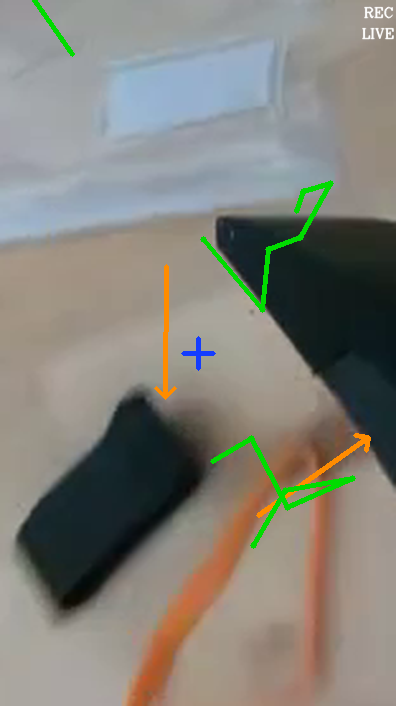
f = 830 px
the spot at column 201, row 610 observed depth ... 0.195 m.
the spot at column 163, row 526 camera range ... 0.200 m.
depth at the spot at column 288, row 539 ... 0.187 m.
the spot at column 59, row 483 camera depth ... 0.198 m.
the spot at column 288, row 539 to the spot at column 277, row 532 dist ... 0.003 m.
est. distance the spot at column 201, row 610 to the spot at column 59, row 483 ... 0.041 m.
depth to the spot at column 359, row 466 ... 0.182 m.
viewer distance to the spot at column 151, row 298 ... 0.206 m.
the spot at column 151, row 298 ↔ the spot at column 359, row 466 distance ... 0.062 m.
